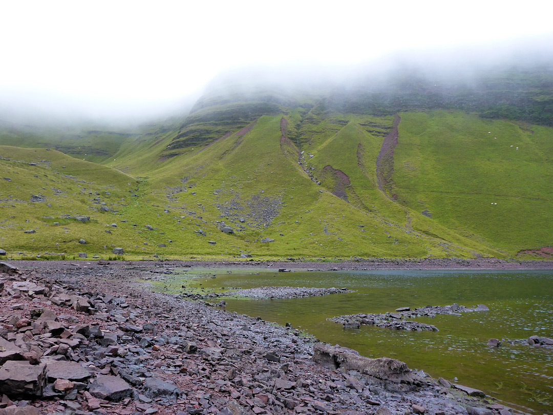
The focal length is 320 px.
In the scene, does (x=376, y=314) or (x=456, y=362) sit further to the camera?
(x=376, y=314)

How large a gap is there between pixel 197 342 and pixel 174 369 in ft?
16.0

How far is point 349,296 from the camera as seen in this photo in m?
45.5

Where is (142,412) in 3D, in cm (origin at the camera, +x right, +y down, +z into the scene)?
(-385, 586, 905)

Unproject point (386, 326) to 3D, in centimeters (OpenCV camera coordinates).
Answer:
(1032, 1108, 2950)

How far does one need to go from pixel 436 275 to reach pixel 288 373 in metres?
70.1

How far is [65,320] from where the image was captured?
14508mm

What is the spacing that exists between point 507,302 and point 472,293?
21.7 ft

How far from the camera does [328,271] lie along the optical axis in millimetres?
78312

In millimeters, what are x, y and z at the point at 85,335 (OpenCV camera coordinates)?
(-8016, 5355, 13227)

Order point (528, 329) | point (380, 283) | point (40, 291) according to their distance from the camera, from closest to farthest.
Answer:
point (40, 291) → point (528, 329) → point (380, 283)

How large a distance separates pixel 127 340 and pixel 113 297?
13.3 m

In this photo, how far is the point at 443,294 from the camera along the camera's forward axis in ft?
164

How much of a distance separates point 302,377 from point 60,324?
11.4 meters

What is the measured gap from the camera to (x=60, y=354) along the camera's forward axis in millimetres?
10688

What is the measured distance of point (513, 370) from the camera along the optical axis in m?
19.8

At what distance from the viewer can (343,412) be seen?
12.9 m

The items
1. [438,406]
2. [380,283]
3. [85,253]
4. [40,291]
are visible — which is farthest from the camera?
[85,253]

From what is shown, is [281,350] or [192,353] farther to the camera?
[281,350]

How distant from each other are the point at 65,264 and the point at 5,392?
62809 millimetres

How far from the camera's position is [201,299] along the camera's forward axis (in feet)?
125

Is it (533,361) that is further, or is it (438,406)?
(533,361)

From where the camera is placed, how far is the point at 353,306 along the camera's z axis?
3875 centimetres
